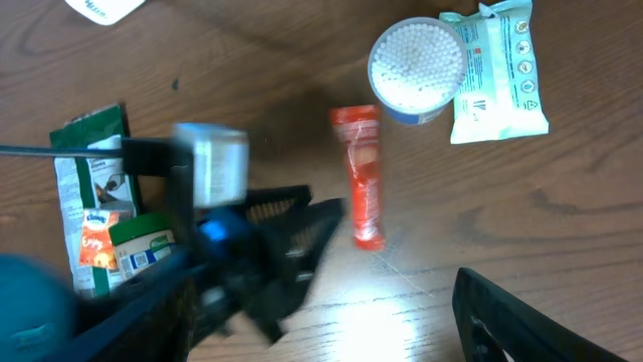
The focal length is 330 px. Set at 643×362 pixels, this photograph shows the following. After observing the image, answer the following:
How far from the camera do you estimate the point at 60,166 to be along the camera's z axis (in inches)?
18.38

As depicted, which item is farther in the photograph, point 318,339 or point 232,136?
point 318,339

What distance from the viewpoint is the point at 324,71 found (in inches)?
14.76

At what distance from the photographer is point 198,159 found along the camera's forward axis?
0.544ft

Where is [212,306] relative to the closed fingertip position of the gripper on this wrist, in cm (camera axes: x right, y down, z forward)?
(-6.0, 3.7, 8.9)

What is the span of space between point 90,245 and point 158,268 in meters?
0.29

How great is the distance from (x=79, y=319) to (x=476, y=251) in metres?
0.33

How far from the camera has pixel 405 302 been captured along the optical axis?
0.35m

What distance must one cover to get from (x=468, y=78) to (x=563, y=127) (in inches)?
4.07

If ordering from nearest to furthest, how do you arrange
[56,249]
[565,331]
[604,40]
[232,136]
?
[565,331], [232,136], [604,40], [56,249]

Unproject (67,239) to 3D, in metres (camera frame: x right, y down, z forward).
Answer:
(-0.357, 0.086, 0.459)

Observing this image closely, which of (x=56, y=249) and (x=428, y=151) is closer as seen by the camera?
(x=428, y=151)

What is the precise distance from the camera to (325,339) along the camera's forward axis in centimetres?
37.4

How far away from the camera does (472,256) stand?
33.2cm

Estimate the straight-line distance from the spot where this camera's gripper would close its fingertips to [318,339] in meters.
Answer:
0.32

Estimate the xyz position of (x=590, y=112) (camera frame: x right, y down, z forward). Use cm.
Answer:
(25.7, -6.4, 30.5)

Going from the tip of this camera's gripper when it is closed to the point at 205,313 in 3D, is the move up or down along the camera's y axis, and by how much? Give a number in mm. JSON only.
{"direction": "down", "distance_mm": 40}

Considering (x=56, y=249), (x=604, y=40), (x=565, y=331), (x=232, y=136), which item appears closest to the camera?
(x=565, y=331)

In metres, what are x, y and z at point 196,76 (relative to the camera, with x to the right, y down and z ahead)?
(-0.158, -0.132, 0.420)

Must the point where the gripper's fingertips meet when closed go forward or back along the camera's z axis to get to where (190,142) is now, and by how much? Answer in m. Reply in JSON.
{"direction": "forward", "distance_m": 0.071}

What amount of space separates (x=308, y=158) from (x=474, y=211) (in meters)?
0.19

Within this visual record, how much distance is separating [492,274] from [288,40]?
340 mm

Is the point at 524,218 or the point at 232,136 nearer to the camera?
the point at 232,136

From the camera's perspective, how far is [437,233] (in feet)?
1.12

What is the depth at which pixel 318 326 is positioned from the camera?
0.38 metres

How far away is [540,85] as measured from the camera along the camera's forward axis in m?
0.32

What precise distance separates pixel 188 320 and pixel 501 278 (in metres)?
0.33
